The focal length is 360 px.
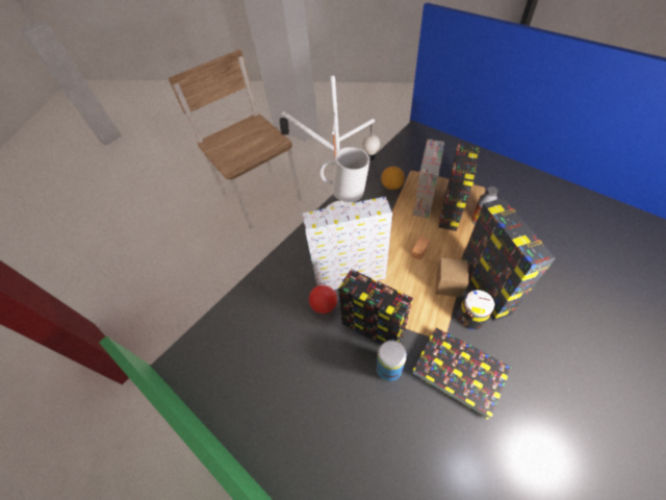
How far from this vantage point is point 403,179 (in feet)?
4.19

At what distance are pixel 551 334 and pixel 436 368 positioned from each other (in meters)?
0.34

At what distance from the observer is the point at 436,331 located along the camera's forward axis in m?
0.96

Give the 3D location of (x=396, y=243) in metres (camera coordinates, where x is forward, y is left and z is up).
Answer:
(1.178, -0.210, 0.022)

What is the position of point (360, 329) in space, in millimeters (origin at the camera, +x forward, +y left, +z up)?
(978, -75, -217)

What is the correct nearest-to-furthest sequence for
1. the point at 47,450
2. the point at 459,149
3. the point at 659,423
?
1. the point at 659,423
2. the point at 459,149
3. the point at 47,450

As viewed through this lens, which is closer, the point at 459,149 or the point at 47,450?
the point at 459,149

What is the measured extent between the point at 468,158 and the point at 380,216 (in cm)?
40.4

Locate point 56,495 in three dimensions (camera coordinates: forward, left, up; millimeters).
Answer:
(1536, 1182, -1048)

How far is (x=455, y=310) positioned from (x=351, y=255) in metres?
0.35

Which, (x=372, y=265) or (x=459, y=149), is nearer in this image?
(x=372, y=265)

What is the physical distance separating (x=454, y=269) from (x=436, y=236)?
19.9 centimetres

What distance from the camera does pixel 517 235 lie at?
32.14 inches

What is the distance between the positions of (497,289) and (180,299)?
1.73 meters

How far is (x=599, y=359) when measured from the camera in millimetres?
923

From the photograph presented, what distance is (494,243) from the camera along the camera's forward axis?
882 mm

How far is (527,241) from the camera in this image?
0.81m

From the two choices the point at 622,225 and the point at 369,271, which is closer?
the point at 369,271

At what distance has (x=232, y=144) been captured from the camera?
82.87 inches

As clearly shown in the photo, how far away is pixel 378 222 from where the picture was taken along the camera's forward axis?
0.87 meters

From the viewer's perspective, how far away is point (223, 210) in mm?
2431

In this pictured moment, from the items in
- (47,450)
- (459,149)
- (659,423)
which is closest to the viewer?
(659,423)

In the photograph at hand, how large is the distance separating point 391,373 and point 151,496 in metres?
1.33
